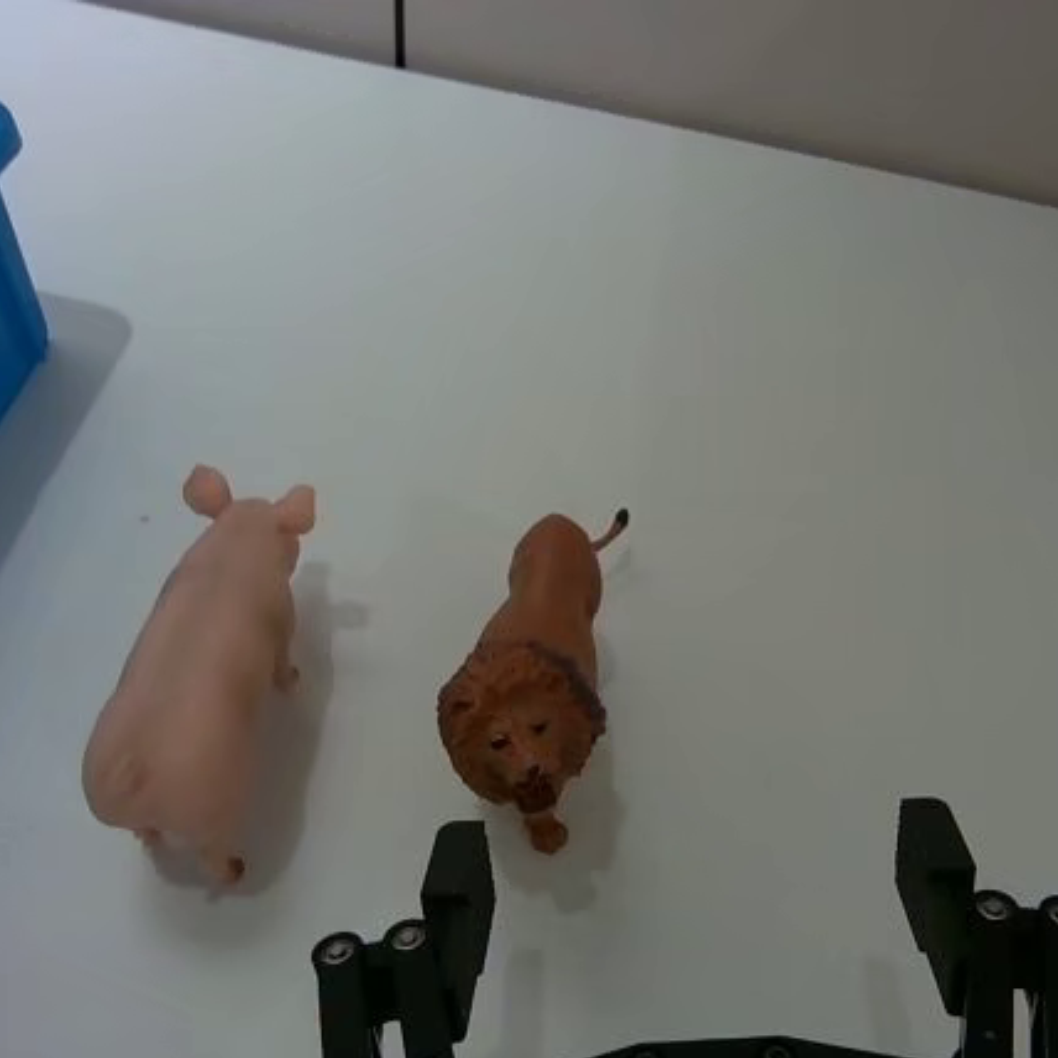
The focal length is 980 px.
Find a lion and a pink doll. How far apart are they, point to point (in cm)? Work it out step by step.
Lion: at (537, 668), depth: about 18.8 cm
Pink doll: at (186, 720), depth: about 19.4 cm
Offset in the image plane: about 7.2 cm
Depth offset = 19.4 - 18.8 = 0.6 cm
Distance = sqrt(offset in the image plane^2 + depth offset^2) = sqrt(7.2^2 + 0.6^2) = 7.2 cm
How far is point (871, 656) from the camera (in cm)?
29.2
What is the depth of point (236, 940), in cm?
21.1
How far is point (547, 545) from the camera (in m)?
0.24
